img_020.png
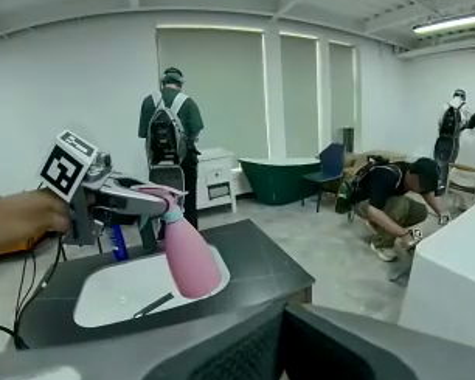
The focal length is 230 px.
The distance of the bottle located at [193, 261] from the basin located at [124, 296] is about 49 centimeters.
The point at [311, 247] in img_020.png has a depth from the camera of 223 centimeters.
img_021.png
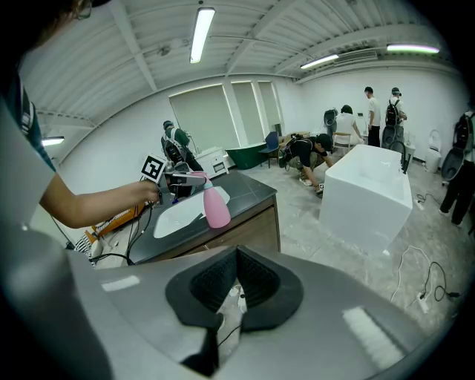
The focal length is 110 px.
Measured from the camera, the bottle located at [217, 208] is 40 centimeters away.
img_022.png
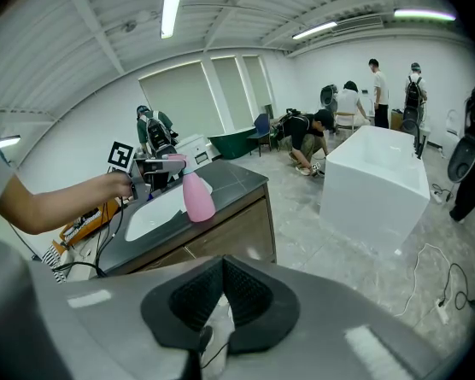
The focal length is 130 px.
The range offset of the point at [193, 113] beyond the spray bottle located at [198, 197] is 261 centimeters.
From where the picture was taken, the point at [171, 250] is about 41 centimeters away.
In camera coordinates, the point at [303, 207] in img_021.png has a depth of 142 centimeters.
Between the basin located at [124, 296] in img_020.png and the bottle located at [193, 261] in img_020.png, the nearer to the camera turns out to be the bottle.
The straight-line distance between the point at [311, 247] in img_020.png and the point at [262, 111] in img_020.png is 253 centimeters.
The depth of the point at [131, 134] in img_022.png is 236 centimeters.
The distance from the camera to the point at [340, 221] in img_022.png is 98 centimeters.
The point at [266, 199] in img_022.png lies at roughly 57 centimeters from the camera.
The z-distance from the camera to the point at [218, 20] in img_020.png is 318 centimeters.
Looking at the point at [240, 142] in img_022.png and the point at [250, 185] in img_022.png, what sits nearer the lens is the point at [250, 185] in img_022.png.
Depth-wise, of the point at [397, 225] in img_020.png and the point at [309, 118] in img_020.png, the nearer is the point at [397, 225] in img_020.png.
